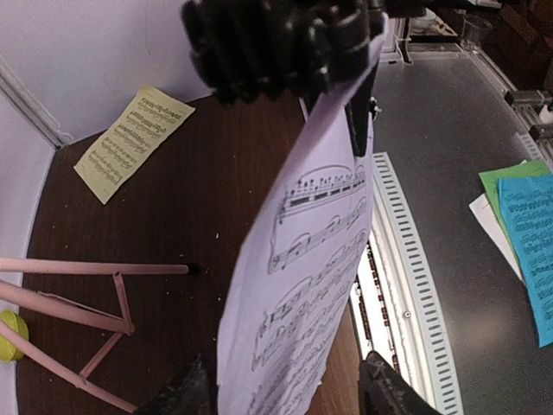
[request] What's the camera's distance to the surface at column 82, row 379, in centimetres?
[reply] 24
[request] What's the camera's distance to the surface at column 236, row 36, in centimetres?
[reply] 4
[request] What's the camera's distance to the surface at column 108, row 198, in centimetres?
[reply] 54
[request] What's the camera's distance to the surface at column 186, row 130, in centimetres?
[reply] 59
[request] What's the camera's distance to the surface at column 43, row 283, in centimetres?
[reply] 47
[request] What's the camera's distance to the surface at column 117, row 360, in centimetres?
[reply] 39
